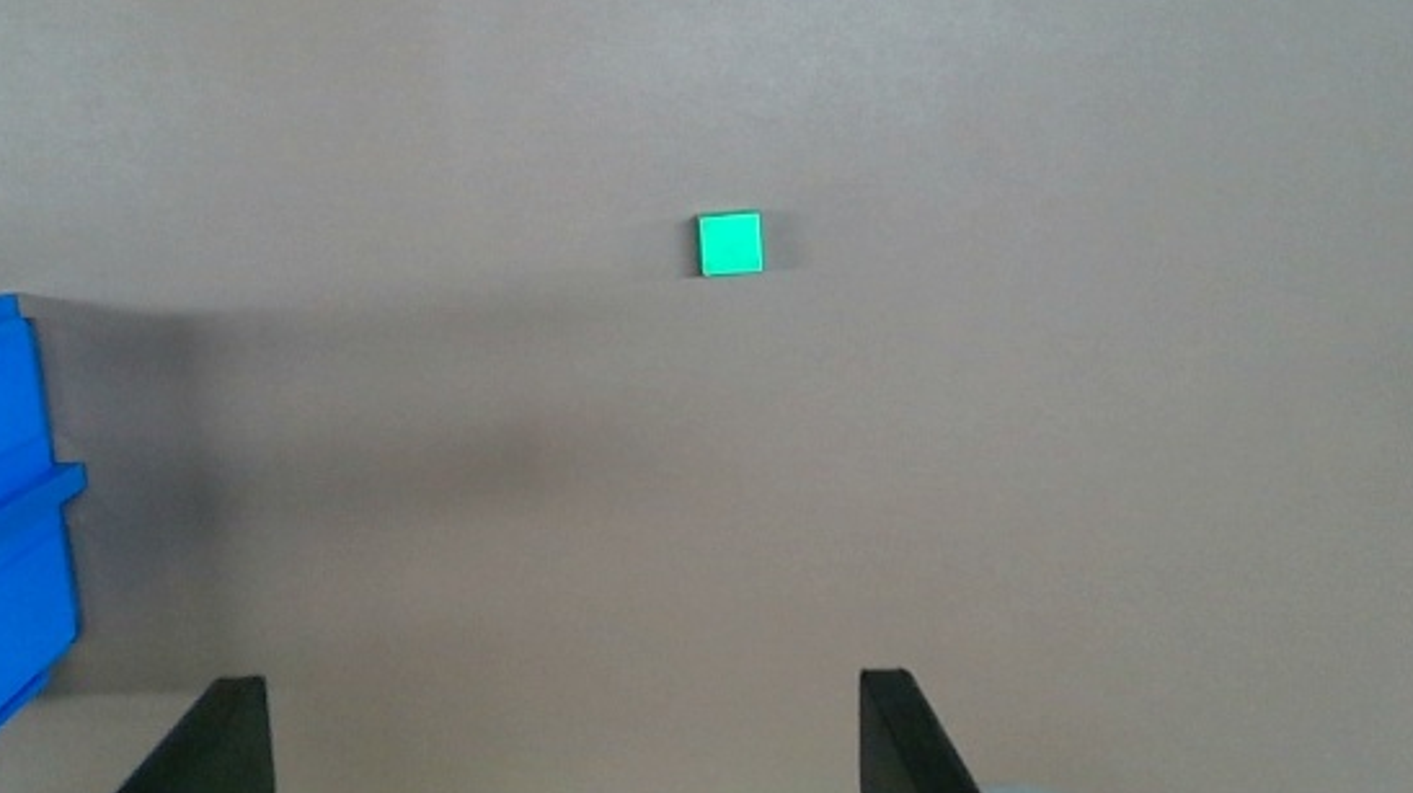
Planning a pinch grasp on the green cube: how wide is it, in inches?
1.7 inches.
